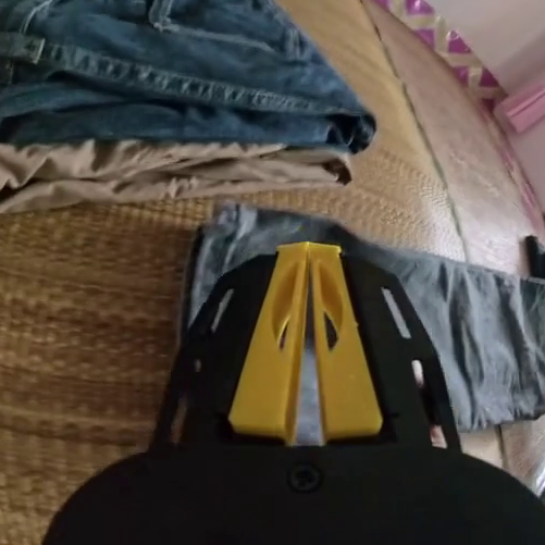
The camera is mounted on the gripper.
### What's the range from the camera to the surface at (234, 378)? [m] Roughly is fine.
0.08 metres.

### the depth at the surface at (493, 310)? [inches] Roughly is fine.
16 inches.

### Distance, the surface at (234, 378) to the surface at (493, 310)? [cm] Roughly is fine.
49 centimetres.

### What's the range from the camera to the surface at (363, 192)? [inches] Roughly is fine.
13 inches.

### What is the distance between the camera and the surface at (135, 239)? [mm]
191 millimetres.

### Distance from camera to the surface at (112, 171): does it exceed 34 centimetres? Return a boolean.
False

